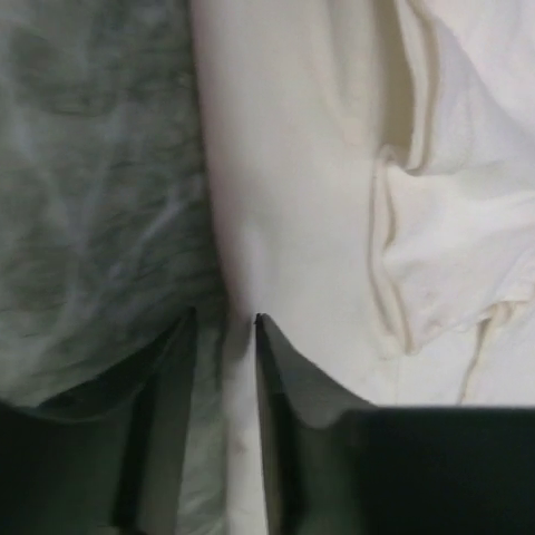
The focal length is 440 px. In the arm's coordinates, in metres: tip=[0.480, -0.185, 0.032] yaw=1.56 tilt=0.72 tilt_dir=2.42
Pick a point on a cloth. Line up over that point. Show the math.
Cloth: at (404, 147)
Going straight down, the gripper lands at: (213, 311)
Error right in the picture ~ 0.068 m
Error up in the picture ~ 0.057 m
Picture right, in the arm's axes = (cos(yaw), sin(yaw)) = (cos(1.56), sin(1.56)) = (0.011, 1.000)
Picture up, in the arm's axes = (-sin(yaw), cos(yaw)) = (-1.000, 0.011)
Move = error right * picture right + error up * picture up = 0.068 * (0.011, 1.000) + 0.057 * (-1.000, 0.011) = (-0.056, 0.069) m
New position = tip + move = (0.480, -0.185) + (-0.056, 0.069) = (0.424, -0.116) m
Length of the move = sqrt((-0.056)**2 + 0.069**2) = 0.089 m
Lined up before moving (within 0.02 m)? 0.089 >= 0.02, so no
